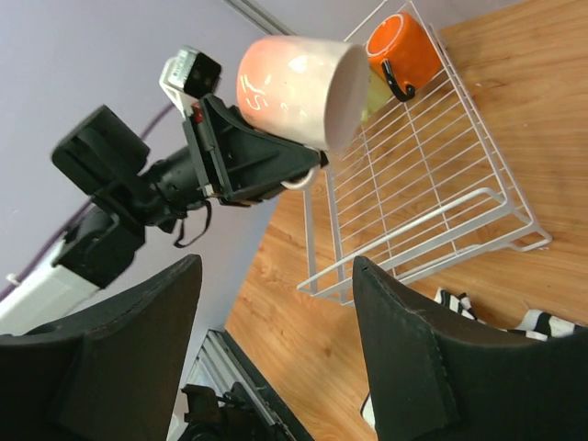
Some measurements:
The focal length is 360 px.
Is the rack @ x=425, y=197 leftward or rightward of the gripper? right
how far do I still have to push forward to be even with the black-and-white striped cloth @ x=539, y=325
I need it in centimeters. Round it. 6
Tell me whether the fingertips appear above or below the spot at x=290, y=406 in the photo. Above.
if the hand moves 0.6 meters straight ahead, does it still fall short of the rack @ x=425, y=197 No.
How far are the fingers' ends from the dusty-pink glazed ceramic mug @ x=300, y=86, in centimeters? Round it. 17
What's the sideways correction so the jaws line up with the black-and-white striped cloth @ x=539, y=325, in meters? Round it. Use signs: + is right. 0.25
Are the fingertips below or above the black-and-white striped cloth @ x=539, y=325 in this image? Above.
